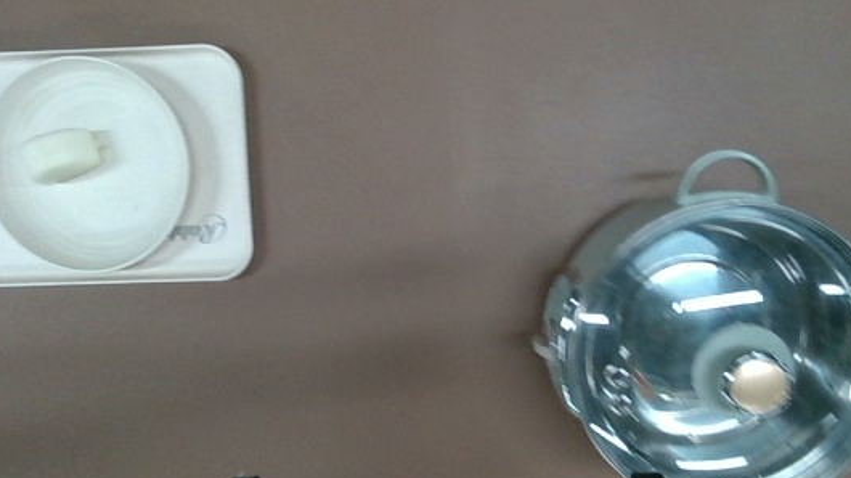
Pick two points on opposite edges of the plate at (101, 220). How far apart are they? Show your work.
Actual span ≈ 20.2 cm
Edges: (84, 56), (84, 270)
Span in the image = 270 - 56 = 214 px
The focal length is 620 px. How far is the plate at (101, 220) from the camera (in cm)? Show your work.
Distance = focal length · actual span / span in the image = 620 · 20.2 / 214 = 58.5 cm
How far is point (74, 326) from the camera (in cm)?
61.7
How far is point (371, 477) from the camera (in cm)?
62.4
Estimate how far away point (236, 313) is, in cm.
61.0
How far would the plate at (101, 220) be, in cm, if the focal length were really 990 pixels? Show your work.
Distance = focal length · actual span / span in the image = 990 · 20.2 / 214 = 93.4 cm
